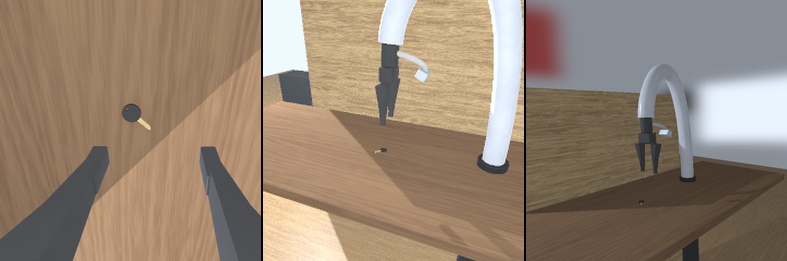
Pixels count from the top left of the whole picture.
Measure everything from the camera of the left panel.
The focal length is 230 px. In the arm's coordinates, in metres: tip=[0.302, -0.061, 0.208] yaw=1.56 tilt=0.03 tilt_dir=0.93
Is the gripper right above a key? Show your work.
Key: at (134, 115)
Going straight down, the gripper lands at: (157, 96)
Error right in the picture ≈ -0.029 m
Error up in the picture ≈ -0.022 m
Picture right, in the arm's axes = (cos(yaw), sin(yaw)) = (cos(1.56), sin(1.56)) = (0.011, 1.000)
Picture up, in the arm's axes = (-sin(yaw), cos(yaw)) = (-1.000, 0.011)
Move = error right · picture right + error up · picture up = -0.029 · (0.011, 1.000) + (-0.022) · (-1.000, 0.011) = (0.022, -0.029) m
Goal = tip + move = (0.302, -0.061) + (0.022, -0.029) = (0.324, -0.090) m
Distance to move = √(0.022² + (-0.029)²) = 0.036 m
Lined up (within 0.02 m)? 0.036 ≥ 0.02, so no
